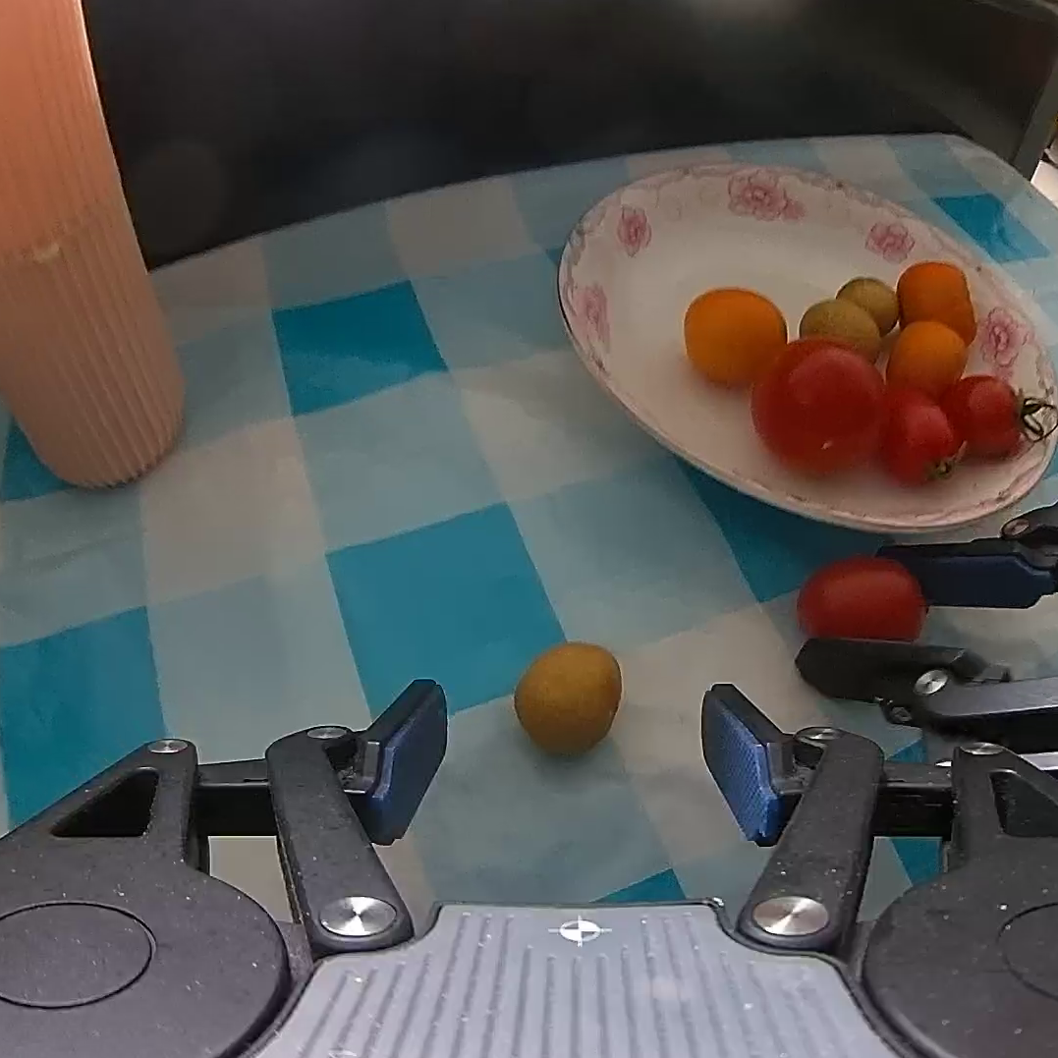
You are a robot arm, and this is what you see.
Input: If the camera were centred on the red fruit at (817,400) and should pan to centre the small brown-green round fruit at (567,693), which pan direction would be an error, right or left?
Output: Right.
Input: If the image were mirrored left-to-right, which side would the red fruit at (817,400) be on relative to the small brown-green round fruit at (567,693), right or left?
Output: Left.
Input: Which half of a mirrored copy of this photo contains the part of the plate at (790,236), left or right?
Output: Left.
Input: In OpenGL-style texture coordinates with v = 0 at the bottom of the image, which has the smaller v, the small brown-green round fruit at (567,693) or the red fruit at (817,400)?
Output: The small brown-green round fruit.
